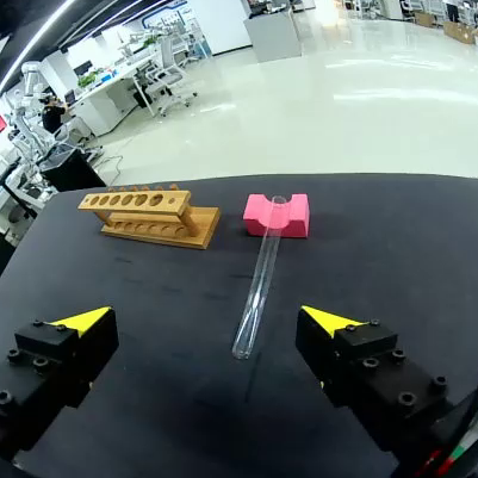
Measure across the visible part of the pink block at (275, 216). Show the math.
True size ≈ 8.2 cm
Edge pixels: (243, 216), (309, 216)
Size in the image = 309 - 243 = 66 px
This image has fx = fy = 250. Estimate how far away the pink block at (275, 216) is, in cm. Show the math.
Distance from the camera = focal length * true size / size in the image = 250 * 8.2 / 66 = 31.1 cm
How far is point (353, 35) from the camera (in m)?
2.960
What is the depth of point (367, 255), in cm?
25.9
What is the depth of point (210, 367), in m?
0.246
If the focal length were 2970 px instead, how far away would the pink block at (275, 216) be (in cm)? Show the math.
Distance from the camera = focal length * true size / size in the image = 2970 * 8.2 / 66 = 369.0 cm
